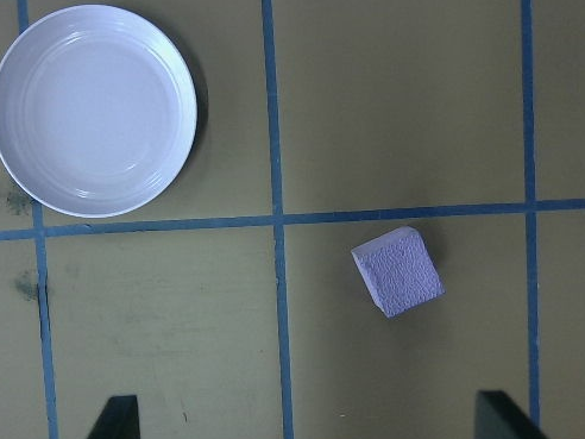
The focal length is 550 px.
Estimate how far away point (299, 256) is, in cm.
53.8
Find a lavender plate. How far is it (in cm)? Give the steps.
Pixel: (94, 110)
Opposite edges: (93, 5), (93, 218)
Size in pixels = 218 - 5 = 213 px
True size ≈ 19.9 cm
Depth = focal length · true size / size in pixels = 550 · 19.9 / 213 = 51.4 cm
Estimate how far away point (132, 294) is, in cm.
55.0
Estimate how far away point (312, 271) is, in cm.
53.8
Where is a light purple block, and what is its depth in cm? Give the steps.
Pixel: (397, 271)
Opposite edges: (366, 286), (430, 256)
Size in pixels = √((430 - 366)² + (286 - 256)²) = 71 px
True size ≈ 6.0 cm
Depth = focal length · true size / size in pixels = 550 · 6.0 / 71 = 46.5 cm
